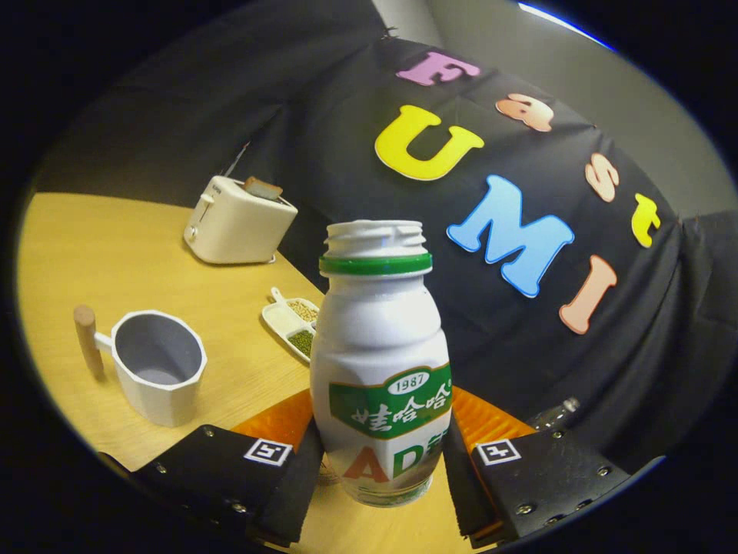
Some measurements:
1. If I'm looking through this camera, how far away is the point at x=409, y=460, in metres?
0.080 metres
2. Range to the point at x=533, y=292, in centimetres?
64.8 centimetres
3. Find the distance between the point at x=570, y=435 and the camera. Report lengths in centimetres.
5.2 centimetres
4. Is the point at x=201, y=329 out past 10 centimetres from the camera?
Yes
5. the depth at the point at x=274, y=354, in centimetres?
36.1 centimetres
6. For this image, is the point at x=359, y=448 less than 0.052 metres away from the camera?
No
